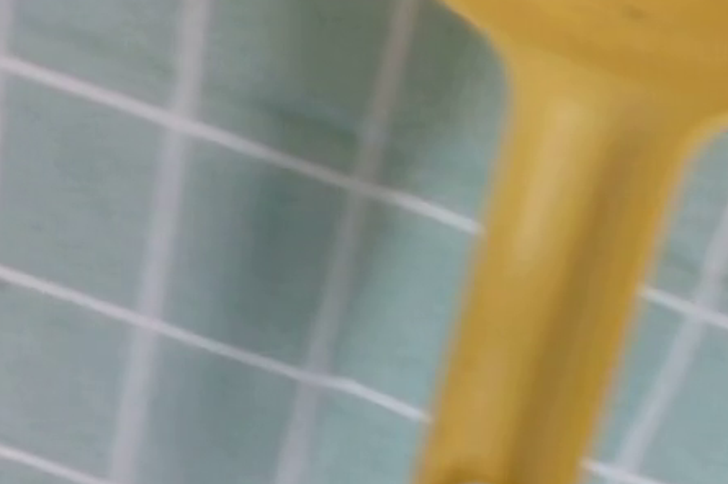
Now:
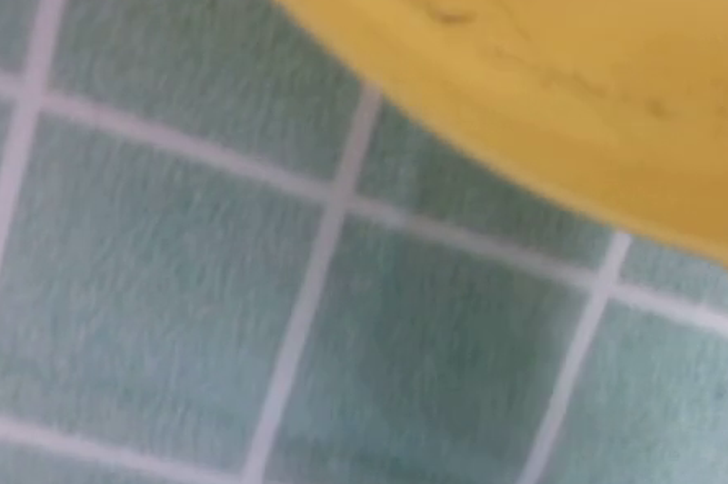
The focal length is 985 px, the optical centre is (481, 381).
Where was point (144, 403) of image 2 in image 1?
[308, 121]
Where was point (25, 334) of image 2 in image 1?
[235, 69]
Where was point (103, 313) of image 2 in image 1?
[284, 55]
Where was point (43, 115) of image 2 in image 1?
out of view
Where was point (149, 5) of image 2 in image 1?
out of view
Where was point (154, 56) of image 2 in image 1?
out of view
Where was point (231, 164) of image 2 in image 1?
out of view
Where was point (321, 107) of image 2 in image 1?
out of view
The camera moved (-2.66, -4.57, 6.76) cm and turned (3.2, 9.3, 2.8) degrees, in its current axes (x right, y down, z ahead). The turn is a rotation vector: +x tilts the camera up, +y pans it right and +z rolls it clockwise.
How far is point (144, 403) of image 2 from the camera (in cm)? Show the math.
Match in image 1: (308, 121)
Lens distortion: small
Corrected for the turn = (308, 121) rotated by (-3.2, -9.3, -2.8) degrees = (129, 182)
Parallax in y = 182 - 403 = -221 px
Pixels from centre = 182 - 381 = -199 px
Depth = (focal length * move down - pixels from centre * move ahead) / parallax = (985 * (-4.57) - (-199) * 6.76) / (-221) = (-4501.45 - (-1345.24)) / (-221) = -3156.21 / (-221) = 14.3 cm
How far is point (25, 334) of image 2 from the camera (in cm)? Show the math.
Match in image 1: (235, 69)
Lens distortion: small
Corrected for the turn = (235, 69) rotated by (-3.2, -9.3, -2.8) degrees = (47, 130)
Parallax in y = 130 - 334 = -204 px
Pixels from centre = 130 - 381 = -251 px
Depth = (focal length * move down - pixels from centre * move ahead) / parallax = (985 * (-4.57) - (-251) * 6.76) / (-204) = (-4501.45 - (-1696.76)) / (-204) = -2804.69 / (-204) = 13.7 cm
